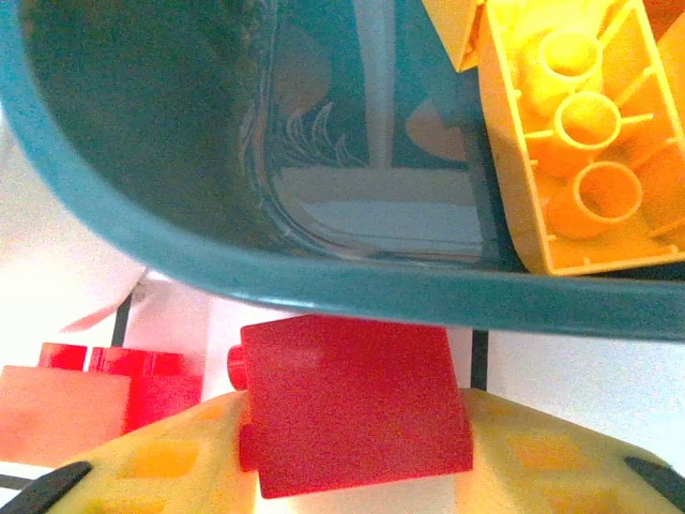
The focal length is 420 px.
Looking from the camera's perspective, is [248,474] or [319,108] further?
[319,108]

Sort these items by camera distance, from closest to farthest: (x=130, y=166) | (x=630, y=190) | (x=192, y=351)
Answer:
(x=130, y=166)
(x=630, y=190)
(x=192, y=351)

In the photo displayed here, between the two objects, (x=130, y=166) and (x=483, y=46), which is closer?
(x=130, y=166)

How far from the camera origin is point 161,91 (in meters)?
0.085

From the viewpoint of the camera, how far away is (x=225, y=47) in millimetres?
110

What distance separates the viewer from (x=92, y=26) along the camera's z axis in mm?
68

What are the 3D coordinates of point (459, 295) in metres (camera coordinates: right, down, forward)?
(0.012, 0.003, 0.044)

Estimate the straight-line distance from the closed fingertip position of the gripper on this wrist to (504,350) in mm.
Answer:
42

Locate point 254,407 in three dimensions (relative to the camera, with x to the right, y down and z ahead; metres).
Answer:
(-0.016, 0.027, 0.078)

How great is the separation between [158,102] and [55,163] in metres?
0.038

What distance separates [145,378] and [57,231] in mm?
66

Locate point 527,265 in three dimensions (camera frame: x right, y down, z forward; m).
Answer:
(0.042, 0.001, 0.096)

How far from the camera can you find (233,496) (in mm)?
62

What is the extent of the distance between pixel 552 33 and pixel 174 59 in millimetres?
84

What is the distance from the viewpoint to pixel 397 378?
0.078 m

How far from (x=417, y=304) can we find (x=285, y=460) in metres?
0.049

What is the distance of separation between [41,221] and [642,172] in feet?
0.536

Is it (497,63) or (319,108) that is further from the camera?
(319,108)

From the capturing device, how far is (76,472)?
0.061 metres

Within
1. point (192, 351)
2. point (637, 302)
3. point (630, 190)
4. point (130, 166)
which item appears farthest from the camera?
point (192, 351)

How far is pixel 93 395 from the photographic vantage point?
0.087 metres

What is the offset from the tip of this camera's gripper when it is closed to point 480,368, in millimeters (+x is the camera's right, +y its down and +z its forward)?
(32, -8, 12)

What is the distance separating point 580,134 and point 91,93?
0.097 meters

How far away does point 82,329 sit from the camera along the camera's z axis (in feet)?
0.382

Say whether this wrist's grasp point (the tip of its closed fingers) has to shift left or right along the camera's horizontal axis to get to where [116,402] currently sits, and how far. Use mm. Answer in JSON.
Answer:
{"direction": "left", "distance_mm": 48}

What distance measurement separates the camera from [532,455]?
0.070 m

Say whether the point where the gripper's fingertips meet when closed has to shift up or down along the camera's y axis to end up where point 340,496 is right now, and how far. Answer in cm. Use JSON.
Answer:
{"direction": "down", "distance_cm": 2.3}
